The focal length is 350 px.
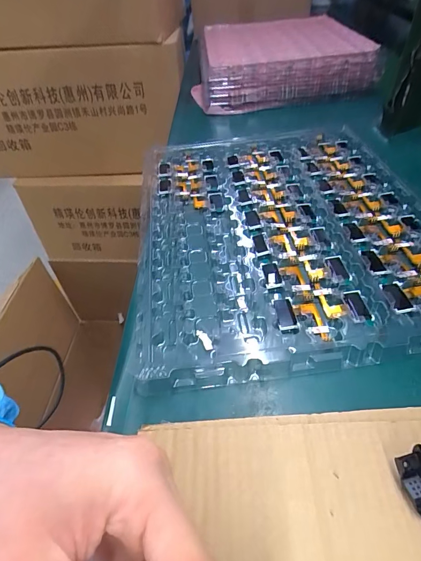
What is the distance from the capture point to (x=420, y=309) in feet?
0.921

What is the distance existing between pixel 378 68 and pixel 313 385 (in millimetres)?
598

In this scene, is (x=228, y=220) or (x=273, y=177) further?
(x=273, y=177)

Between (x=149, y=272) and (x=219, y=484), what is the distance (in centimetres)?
18.4

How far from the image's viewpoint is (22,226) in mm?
1376

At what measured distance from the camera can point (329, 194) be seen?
40.7 cm

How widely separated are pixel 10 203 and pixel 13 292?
3.046 ft

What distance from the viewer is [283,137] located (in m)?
0.498

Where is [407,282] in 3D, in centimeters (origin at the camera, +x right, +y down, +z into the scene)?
(17.0, 0.2, 30.3)

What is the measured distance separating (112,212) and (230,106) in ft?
1.321

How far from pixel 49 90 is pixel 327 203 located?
63.6 centimetres

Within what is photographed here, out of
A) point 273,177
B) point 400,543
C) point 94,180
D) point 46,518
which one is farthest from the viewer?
point 94,180

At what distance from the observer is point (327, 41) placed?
0.790 meters

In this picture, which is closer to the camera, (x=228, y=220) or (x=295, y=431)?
(x=295, y=431)

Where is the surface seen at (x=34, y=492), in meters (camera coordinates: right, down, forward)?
(-0.062, 0.075, 0.125)

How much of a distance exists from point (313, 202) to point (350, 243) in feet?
0.247

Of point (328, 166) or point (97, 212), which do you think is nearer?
point (328, 166)

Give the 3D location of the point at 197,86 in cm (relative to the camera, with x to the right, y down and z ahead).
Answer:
(-2.5, -37.9, 68.9)

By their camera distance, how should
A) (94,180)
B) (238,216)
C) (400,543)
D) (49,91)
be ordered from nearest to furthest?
(400,543) → (238,216) → (49,91) → (94,180)

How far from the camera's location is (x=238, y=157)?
49.6 centimetres

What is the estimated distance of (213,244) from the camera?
1.192 ft

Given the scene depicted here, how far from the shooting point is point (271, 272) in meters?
0.324

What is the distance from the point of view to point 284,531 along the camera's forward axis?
185 millimetres
